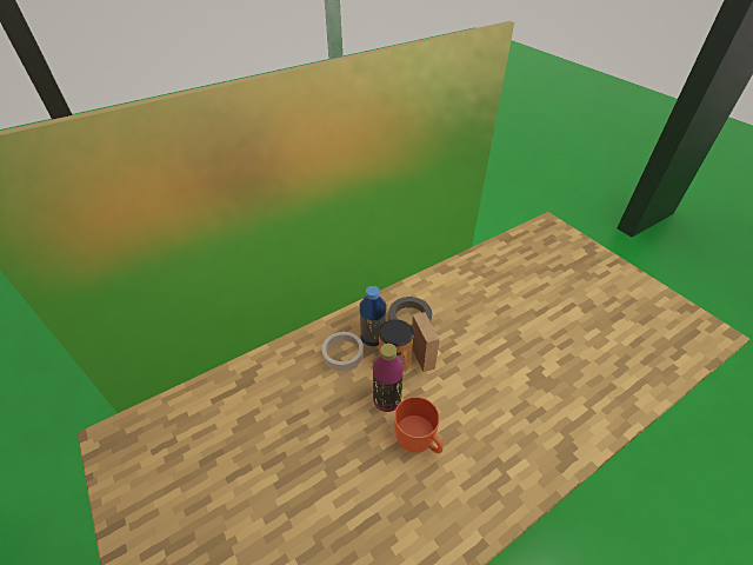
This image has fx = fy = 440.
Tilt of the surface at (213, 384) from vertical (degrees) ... 90 degrees
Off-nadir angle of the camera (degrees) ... 46 degrees
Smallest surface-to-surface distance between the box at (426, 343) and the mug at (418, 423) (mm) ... 106 millimeters
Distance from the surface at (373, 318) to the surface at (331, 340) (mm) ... 130 millimeters
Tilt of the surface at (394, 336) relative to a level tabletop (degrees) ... 0 degrees
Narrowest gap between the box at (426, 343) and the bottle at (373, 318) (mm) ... 62 millimeters
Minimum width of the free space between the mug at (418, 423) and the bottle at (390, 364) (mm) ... 23 millimeters
